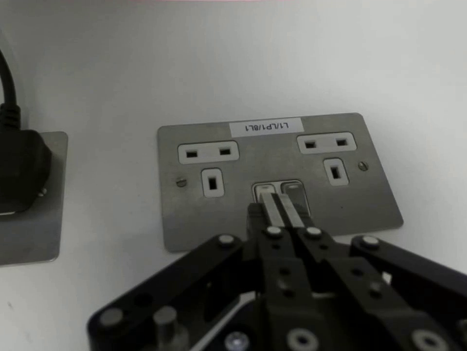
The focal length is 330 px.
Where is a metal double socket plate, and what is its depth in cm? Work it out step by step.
Pixel: (194, 224)
Edge pixels: (159, 190), (382, 167)
Size in the image = √((382 - 159)² + (190 - 167)²) = 224 px
Physical size ≈ 14.7 cm
Distance = focal length · physical size / size in the image = 330 · 14.7 / 224 = 21.7 cm
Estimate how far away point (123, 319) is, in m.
0.08
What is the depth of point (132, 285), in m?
0.18
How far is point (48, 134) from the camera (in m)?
0.22
